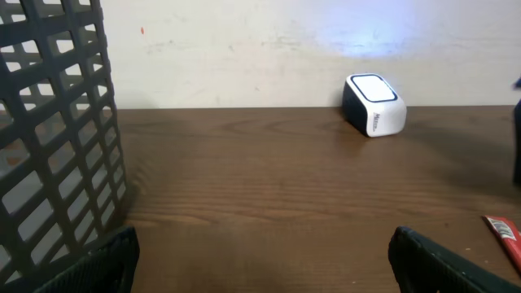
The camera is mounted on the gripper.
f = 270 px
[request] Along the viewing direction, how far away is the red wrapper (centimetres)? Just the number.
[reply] 31.6
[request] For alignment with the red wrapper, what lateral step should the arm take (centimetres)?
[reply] right 29.1
